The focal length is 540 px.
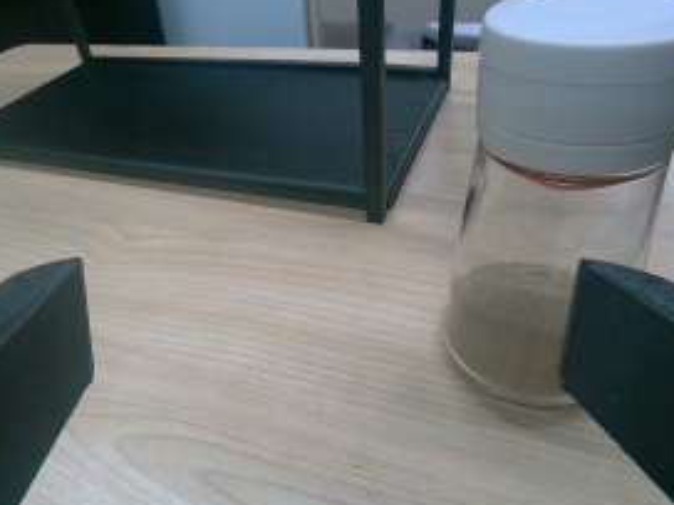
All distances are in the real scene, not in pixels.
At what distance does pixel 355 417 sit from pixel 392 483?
0.093 feet

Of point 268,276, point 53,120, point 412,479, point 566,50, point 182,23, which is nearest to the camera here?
point 566,50

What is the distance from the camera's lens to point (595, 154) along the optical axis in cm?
14.8

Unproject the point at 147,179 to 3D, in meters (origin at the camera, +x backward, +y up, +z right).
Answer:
(-0.362, 0.051, -0.132)

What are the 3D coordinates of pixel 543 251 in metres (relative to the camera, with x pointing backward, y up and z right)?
(-0.173, 0.000, 0.063)

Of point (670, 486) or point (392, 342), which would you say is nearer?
point (670, 486)

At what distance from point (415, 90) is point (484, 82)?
11.43 inches

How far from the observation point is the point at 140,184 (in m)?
0.357

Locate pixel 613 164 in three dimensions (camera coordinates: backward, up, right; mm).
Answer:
(-150, 23, 72)

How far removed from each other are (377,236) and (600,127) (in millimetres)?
158

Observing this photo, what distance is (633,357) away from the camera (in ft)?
0.283

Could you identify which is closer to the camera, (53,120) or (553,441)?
(553,441)

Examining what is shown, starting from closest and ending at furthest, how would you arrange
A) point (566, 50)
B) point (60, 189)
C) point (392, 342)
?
point (566, 50) < point (392, 342) < point (60, 189)

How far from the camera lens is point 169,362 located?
0.226m

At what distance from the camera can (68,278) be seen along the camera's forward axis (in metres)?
0.080

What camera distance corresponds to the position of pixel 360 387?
21.2cm

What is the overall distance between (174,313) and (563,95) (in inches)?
7.36

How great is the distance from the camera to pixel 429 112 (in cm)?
40.0

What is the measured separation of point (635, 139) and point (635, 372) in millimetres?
82

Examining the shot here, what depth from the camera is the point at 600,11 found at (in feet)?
0.494

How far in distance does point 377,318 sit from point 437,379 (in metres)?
0.041

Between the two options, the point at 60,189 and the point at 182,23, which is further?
the point at 182,23

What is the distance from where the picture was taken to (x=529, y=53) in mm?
140
